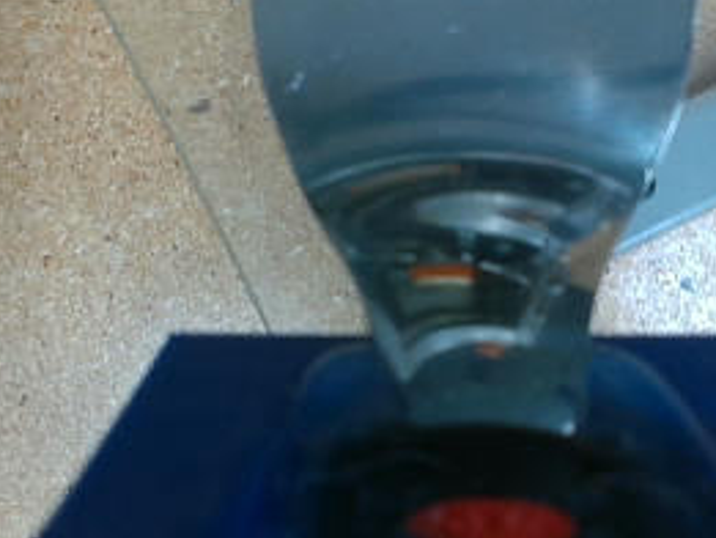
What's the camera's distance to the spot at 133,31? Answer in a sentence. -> The distance between the camera and the spot at 133,31 comes out to 25 centimeters.
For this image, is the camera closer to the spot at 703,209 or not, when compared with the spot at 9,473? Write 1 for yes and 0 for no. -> 1
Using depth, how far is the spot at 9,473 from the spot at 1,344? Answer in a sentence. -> From the spot at 9,473 to the spot at 1,344 it is 4 centimeters.
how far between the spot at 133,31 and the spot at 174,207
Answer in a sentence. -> The spot at 133,31 and the spot at 174,207 are 5 centimeters apart.
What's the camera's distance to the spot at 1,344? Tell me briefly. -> The spot at 1,344 sits 26 centimeters from the camera.
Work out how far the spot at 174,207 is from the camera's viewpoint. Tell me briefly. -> The spot at 174,207 is at a depth of 25 centimeters.
